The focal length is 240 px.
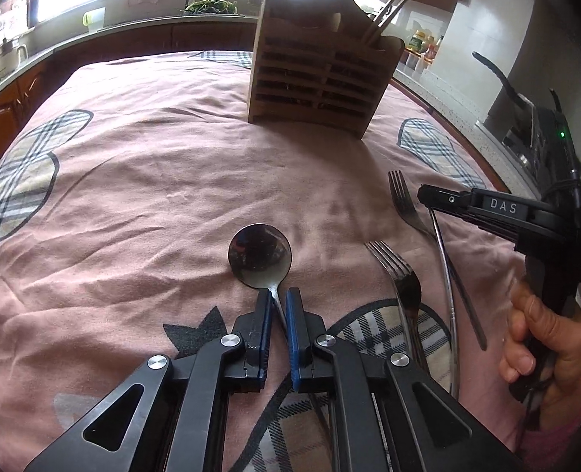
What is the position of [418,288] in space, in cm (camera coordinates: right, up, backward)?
(8.6, -3.5, -14.2)

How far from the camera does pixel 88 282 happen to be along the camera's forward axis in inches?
3.78

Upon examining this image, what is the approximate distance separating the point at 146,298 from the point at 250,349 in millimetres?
67

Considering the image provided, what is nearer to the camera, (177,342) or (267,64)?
(177,342)

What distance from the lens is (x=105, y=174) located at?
141mm

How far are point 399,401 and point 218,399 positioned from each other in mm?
51

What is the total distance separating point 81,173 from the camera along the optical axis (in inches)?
5.30

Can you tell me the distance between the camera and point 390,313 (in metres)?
0.14

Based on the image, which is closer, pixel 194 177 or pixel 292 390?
pixel 292 390

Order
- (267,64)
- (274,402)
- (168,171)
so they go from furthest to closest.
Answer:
(267,64), (168,171), (274,402)

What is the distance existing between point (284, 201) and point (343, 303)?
82mm

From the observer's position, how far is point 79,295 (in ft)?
0.29

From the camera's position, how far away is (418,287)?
0.465ft

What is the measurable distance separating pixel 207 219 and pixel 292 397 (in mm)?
115

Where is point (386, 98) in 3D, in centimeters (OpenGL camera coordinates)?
(20.6, 28.6, -41.5)

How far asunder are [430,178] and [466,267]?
126 millimetres

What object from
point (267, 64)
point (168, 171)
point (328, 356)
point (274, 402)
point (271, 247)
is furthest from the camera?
point (267, 64)

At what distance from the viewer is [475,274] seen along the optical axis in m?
0.18

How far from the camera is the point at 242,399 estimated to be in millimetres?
92

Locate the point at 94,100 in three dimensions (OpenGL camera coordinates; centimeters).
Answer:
(-26.4, 18.7, -20.3)

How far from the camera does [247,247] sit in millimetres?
131
